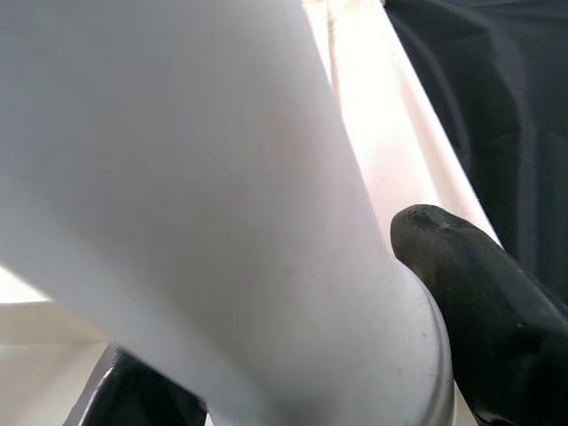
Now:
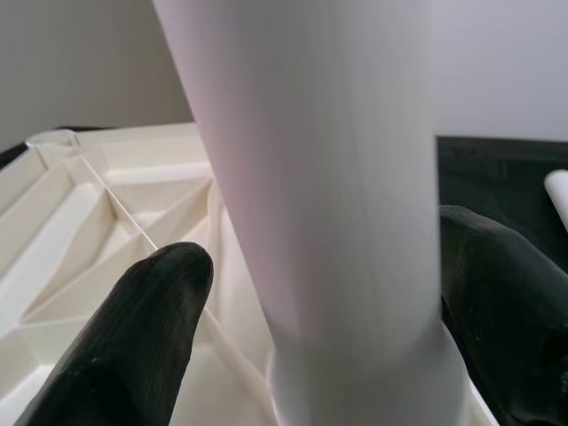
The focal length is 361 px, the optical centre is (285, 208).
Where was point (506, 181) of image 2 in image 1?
out of view
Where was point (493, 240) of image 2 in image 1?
on the gripper
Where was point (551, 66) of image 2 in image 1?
out of view
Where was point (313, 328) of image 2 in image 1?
out of view
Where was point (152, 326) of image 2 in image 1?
on the gripper
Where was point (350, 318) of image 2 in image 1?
out of view
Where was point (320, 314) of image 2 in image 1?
out of view
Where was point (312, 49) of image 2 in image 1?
out of view
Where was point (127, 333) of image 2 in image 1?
on the gripper
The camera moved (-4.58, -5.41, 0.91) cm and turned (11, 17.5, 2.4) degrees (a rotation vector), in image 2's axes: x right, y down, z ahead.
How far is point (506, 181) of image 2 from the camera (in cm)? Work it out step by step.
In image 1: out of view, so can't triangulate
Estimated depth ≈ 44.3 cm
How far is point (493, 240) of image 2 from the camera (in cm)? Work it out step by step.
In image 1: it moves with the camera, so can't triangulate
Estimated depth ≈ 6.8 cm
